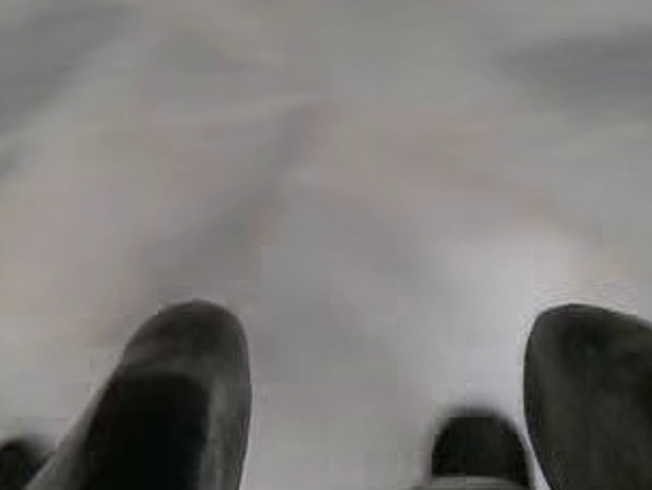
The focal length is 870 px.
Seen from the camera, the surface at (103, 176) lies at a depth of 0.700 metres.
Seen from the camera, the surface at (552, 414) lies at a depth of 0.100 metres.
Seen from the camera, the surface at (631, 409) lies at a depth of 0.076 metres.
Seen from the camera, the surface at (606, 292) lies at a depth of 0.597 metres.
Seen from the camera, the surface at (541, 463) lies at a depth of 0.108 metres.
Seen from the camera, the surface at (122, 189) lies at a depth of 0.696 metres.
